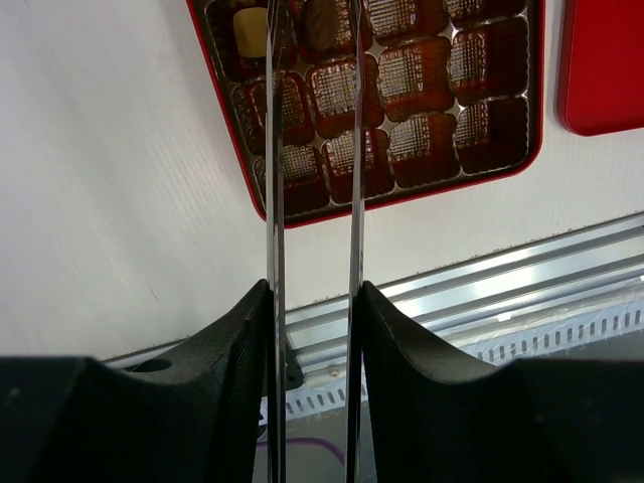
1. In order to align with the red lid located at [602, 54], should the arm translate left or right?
right
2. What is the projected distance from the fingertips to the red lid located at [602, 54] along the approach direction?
7.5in
